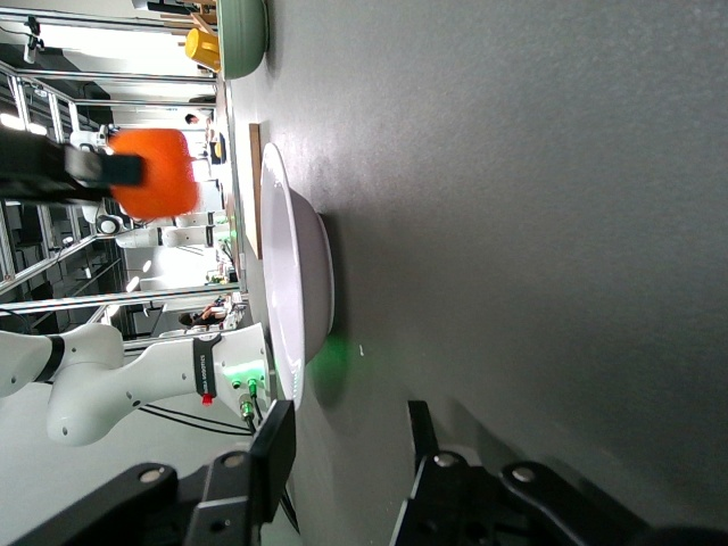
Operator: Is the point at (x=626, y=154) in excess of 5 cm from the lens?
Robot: Yes.
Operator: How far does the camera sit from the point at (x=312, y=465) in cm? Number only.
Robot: 50.0
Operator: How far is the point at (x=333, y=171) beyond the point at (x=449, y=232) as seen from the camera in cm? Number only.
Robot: 14.3
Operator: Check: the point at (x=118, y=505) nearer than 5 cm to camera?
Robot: No.
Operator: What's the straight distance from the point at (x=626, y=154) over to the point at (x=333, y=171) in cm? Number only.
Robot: 23.1
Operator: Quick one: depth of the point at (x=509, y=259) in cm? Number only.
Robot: 12.8
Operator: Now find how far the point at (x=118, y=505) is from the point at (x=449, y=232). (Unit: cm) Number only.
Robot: 12.5
